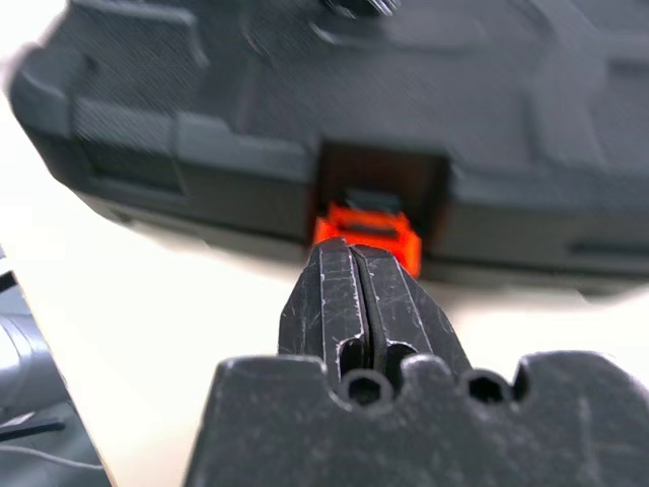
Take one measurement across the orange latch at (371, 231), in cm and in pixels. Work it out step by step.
Physical span ~ 3.0 cm
Edges: (326, 216), (421, 249)
Apparent span = sqrt((421 - 326)**2 + (249 - 216)**2) = 101 px
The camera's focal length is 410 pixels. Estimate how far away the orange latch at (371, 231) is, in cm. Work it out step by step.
Distance = focal length * physical span / apparent span = 410 * 3.0 / 101 = 12.2 cm
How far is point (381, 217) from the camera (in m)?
0.12
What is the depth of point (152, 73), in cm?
12.2
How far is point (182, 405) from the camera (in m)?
0.13
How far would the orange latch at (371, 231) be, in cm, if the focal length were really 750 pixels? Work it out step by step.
Distance = focal length * physical span / apparent span = 750 * 3.0 / 101 = 22.3 cm
